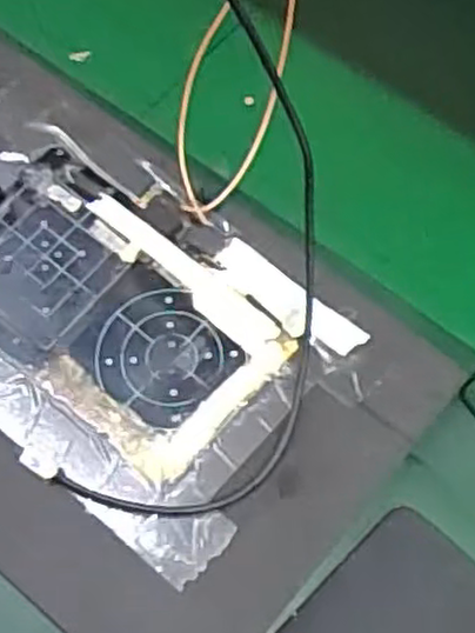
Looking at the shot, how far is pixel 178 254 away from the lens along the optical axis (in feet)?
1.709

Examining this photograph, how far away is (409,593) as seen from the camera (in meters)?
0.460

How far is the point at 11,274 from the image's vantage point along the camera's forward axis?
0.512 meters

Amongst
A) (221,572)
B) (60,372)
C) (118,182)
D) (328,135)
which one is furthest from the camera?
(328,135)

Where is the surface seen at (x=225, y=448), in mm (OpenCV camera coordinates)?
(-7, 75, 469)

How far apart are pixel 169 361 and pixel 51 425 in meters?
0.079

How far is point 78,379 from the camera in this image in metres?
0.485

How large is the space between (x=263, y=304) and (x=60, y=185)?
15.2 centimetres

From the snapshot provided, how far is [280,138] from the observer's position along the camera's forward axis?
57.2 centimetres

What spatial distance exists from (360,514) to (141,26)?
402 mm

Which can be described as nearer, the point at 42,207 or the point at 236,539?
the point at 236,539

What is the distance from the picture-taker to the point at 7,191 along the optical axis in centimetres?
53.3

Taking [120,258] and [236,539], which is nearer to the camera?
[236,539]

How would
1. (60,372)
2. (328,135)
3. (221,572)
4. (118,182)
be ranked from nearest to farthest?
(221,572), (60,372), (118,182), (328,135)

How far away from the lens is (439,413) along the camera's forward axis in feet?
1.596

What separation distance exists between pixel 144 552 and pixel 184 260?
0.180 m

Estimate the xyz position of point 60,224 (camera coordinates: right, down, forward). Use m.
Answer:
(-0.111, -0.057, 0.527)

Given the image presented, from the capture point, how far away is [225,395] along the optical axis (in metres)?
0.484

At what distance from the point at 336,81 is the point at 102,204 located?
0.622ft

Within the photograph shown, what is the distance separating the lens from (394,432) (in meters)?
0.482

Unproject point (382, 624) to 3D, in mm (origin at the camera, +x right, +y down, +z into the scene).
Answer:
(81, 171, 454)

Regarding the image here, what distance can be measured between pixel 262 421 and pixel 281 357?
42mm

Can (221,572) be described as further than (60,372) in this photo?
No
